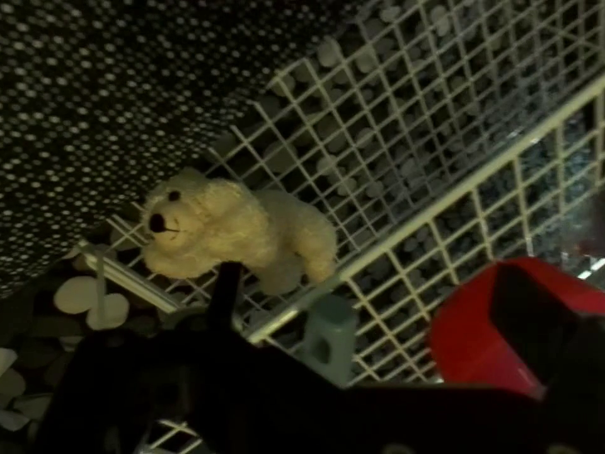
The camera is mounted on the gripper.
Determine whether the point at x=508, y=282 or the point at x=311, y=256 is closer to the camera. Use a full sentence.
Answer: Weighing the point at x=508, y=282 against the point at x=311, y=256 for camera distance, the nearer is the point at x=508, y=282.
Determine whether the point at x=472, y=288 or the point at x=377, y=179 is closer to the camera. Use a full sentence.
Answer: Weighing the point at x=472, y=288 against the point at x=377, y=179 for camera distance, the nearer is the point at x=472, y=288.
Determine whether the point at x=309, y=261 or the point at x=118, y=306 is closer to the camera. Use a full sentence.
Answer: Weighing the point at x=309, y=261 against the point at x=118, y=306 for camera distance, the nearer is the point at x=309, y=261.
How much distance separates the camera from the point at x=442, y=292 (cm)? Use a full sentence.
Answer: The distance between the lens and the point at x=442, y=292 is 31.7 cm.
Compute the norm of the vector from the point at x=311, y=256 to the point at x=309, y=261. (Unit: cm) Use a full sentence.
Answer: Going straight from the point at x=311, y=256 to the point at x=309, y=261 covers 1.0 cm.
